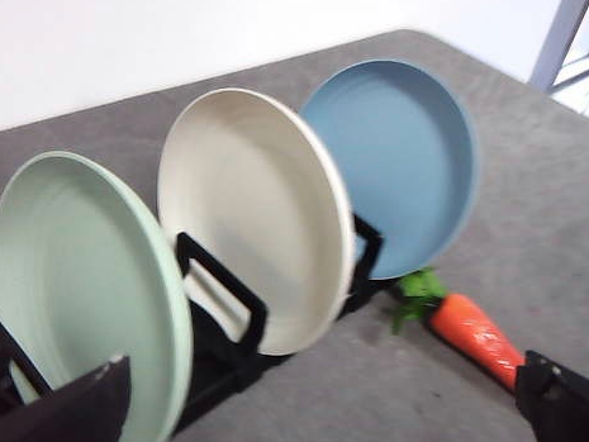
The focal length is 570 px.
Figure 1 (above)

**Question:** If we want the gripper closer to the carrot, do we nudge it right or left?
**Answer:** right

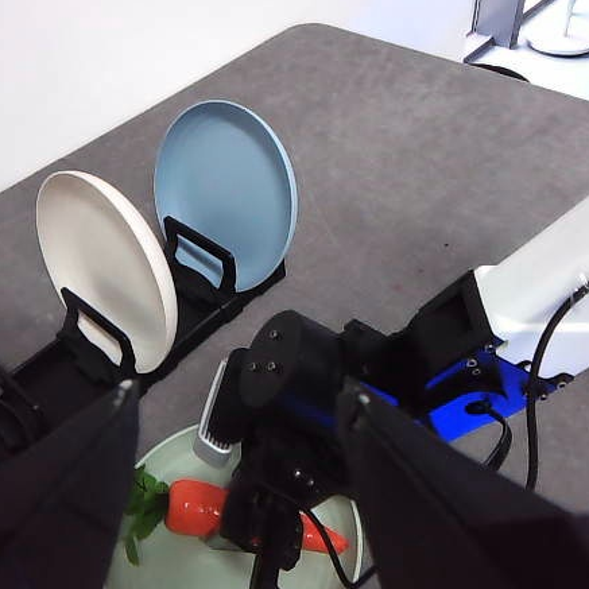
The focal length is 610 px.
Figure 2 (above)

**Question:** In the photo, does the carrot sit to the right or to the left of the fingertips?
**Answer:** left

